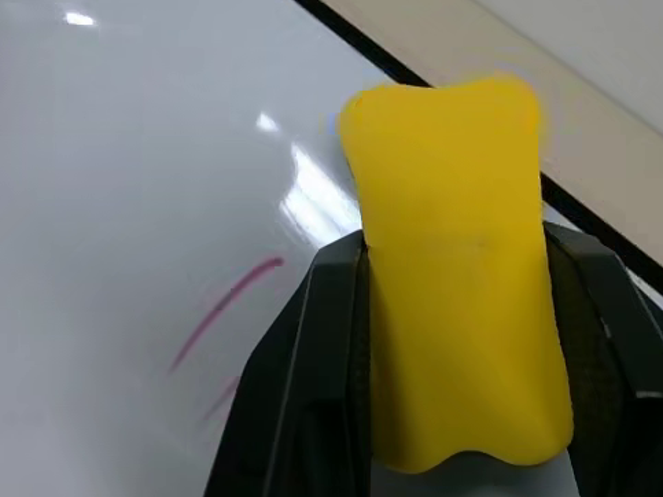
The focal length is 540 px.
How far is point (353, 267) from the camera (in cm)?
8.0
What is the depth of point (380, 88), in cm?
9.8
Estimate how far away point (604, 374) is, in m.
0.066
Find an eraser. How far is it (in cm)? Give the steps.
Pixel: (455, 284)
Endpoints: (436, 89), (475, 450)
Apparent span = sqrt((475 - 436)^2 + (450 - 89)^2) = 363 px
Physical span ≈ 6.0 cm
Distance = focal length * physical span / apparent span = 540 * 6.0 / 363 = 8.9 cm
